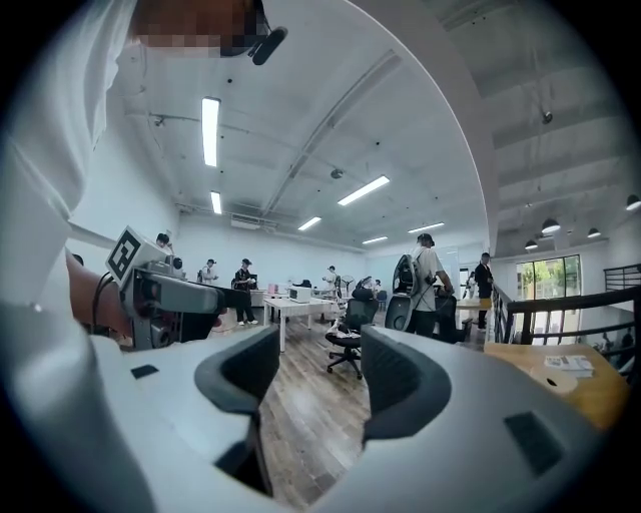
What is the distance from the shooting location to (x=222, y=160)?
2488mm

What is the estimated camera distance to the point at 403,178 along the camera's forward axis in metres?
3.228

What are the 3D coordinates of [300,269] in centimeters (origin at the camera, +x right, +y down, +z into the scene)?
(-69.1, 60.1, 568.6)

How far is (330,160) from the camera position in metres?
2.824

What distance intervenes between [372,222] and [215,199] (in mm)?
5471

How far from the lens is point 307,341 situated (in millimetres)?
2598

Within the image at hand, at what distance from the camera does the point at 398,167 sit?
289.4 cm

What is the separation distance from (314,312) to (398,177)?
11.659ft

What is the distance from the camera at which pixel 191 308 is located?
0.391ft

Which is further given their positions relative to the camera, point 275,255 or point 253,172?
point 275,255

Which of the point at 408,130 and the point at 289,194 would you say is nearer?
the point at 408,130

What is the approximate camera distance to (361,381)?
1.422m

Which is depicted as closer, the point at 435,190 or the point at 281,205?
the point at 435,190

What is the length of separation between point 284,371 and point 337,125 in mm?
3411

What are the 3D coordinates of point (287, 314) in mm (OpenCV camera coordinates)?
(-461, 902, 2124)

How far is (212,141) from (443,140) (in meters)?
3.728

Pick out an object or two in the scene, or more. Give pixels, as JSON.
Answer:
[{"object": "box", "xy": [569, 364]}]

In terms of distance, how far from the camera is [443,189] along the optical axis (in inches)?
130.61
